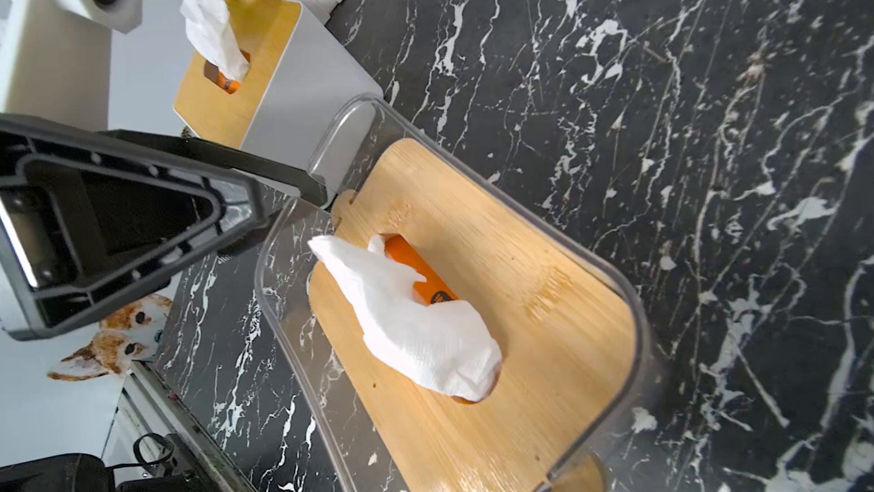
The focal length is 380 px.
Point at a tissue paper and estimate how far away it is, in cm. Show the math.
Pixel: (435, 343)
Opposite edges: (309, 244), (493, 383)
Span in the image = √((493 − 309)² + (383 − 244)²) = 231 px
Actual span ≈ 9.4 cm
Depth = focal length × actual span / span in the image = 380 × 9.4 / 231 = 15.5 cm
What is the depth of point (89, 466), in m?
0.34
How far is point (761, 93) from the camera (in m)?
0.18
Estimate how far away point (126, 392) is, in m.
0.58
